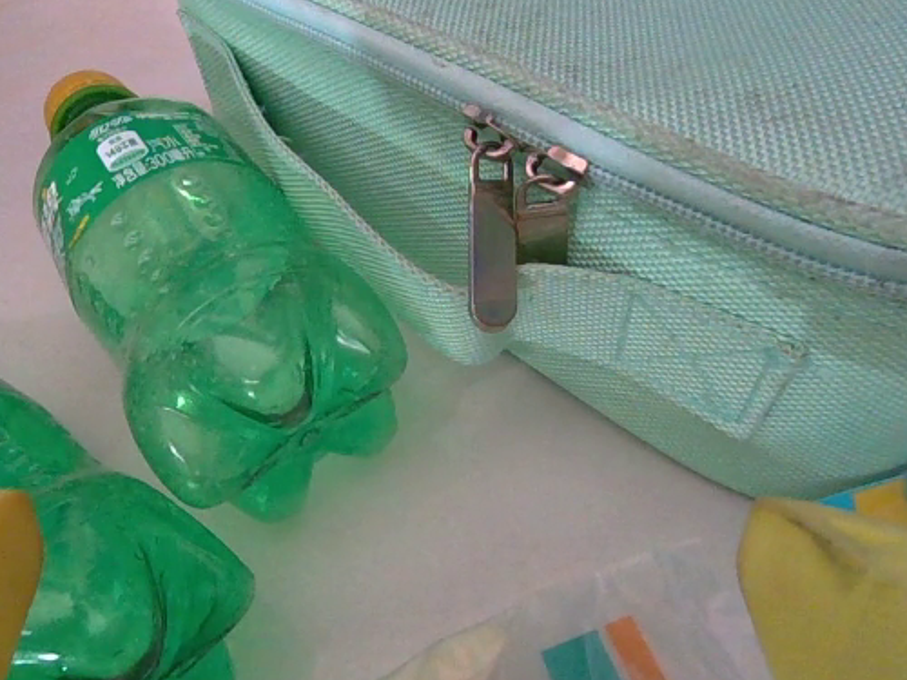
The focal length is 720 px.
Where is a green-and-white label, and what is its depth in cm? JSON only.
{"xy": [133, 147], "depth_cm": 17.5}
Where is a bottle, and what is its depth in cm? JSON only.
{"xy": [262, 358], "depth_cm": 14.1}
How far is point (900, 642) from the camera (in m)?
0.066
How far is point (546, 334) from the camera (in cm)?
14.8
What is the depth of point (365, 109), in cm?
16.4
